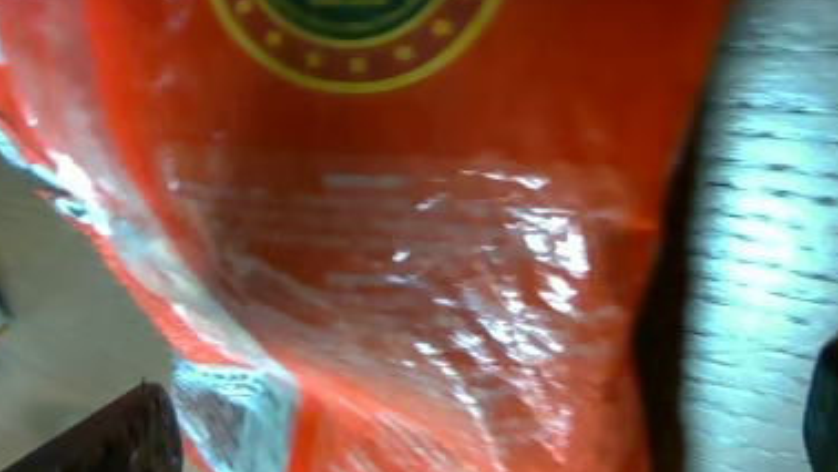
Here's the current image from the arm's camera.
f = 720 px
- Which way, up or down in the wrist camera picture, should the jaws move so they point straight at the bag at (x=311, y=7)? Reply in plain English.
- Up in the wrist-cam view.
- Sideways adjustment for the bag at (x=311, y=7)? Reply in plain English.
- Just about 1.4 centimeters left.
